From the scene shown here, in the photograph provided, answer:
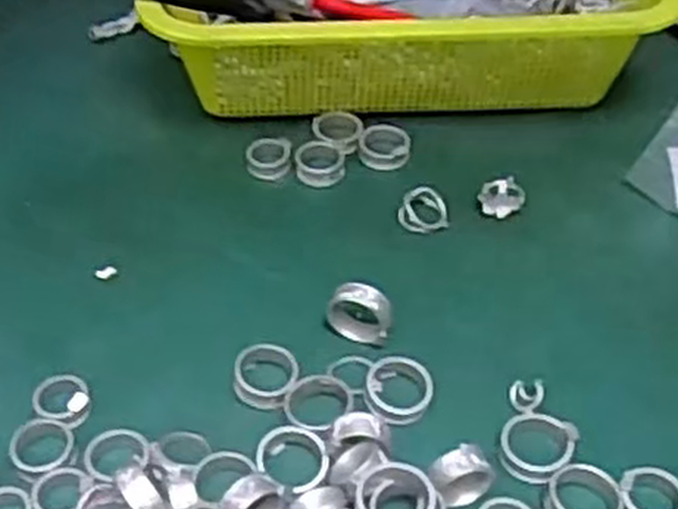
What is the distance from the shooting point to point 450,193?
482 millimetres

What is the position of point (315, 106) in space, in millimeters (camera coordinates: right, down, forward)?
(-12, -78, 516)

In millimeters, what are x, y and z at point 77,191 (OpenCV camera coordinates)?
(-134, -32, 495)

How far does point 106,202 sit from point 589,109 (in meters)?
0.261

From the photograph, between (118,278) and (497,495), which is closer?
(497,495)

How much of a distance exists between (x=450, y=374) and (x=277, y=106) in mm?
185

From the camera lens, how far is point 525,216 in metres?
0.478

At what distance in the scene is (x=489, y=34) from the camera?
1.666 ft

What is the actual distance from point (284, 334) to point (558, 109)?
0.211 meters

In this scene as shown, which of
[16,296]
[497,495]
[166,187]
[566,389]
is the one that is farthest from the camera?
[166,187]

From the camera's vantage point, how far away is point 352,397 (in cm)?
38.7

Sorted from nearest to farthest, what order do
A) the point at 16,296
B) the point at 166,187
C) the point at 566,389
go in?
1. the point at 566,389
2. the point at 16,296
3. the point at 166,187

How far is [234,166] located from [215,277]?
0.236 ft

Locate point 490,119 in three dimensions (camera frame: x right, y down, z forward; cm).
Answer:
(8.1, -7.2, 53.5)

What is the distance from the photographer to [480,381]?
1.326 ft

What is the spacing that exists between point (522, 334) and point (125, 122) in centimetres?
24.6

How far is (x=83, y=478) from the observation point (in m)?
0.358

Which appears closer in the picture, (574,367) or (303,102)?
(574,367)

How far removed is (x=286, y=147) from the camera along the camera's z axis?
19.57 inches

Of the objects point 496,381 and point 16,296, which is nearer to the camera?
point 496,381

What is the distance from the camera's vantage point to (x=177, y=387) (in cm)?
40.8

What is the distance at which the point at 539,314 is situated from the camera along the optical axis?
43.1 centimetres

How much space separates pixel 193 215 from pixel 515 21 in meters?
0.192
